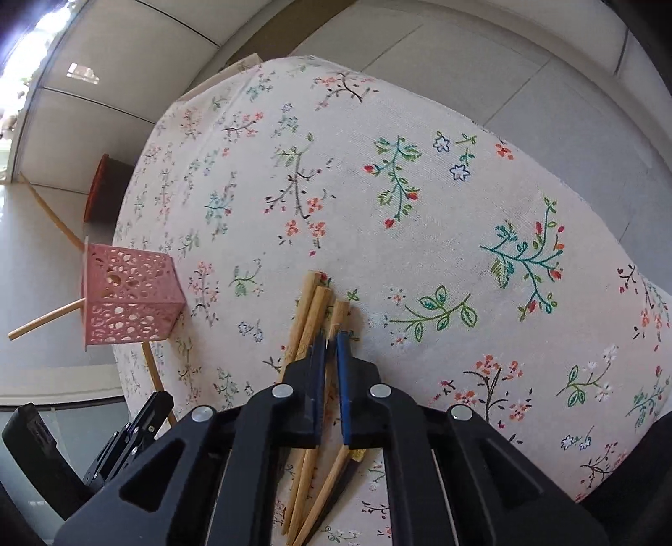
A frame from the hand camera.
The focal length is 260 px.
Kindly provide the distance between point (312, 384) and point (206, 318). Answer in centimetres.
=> 15.3 cm.
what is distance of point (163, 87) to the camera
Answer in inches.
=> 24.7 in.
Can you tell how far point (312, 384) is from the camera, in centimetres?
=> 8.2 cm.
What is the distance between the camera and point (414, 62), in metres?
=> 0.376 m.
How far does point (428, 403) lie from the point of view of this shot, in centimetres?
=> 11.3 cm.
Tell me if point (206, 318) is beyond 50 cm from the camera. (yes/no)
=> No.
